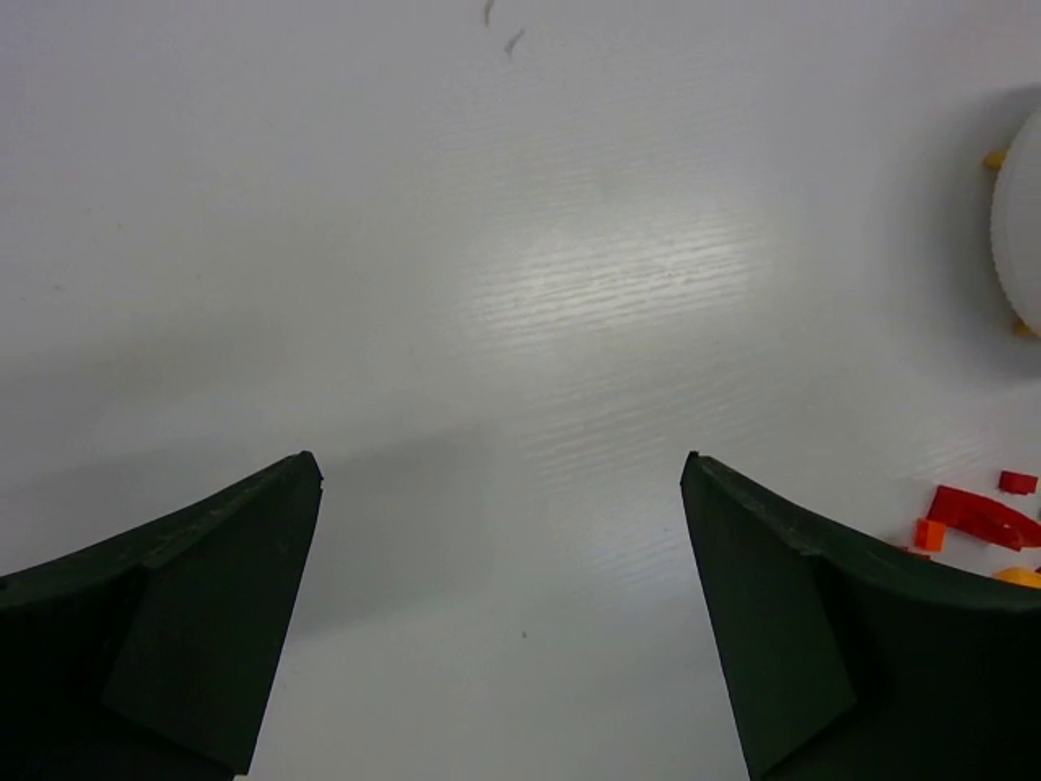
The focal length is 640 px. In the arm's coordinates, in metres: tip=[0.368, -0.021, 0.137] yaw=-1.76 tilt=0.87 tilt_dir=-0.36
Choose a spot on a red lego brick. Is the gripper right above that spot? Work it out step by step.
Red lego brick: pixel (1014, 484)
Spot straight below the gripper: (453, 427)
Error right in the picture ~ 0.299 m
Error up in the picture ~ -0.040 m
Picture right, in the arm's axes = (cos(yaw), sin(yaw)) = (cos(-1.76), sin(-1.76)) = (-0.188, -0.982)
Picture up, in the arm's axes = (-sin(yaw), cos(yaw)) = (0.982, -0.188)
Move = error right * picture right + error up * picture up = 0.299 * (-0.188, -0.982) + (-0.040) * (0.982, -0.188) = (-0.095, -0.286) m
Target = tip + move = (0.368, -0.021) + (-0.095, -0.286) = (0.273, -0.307) m
Distance to move = sqrt((-0.095)**2 + (-0.286)**2) = 0.301 m
Lined up (within 0.02 m)? 0.301 >= 0.02, so no
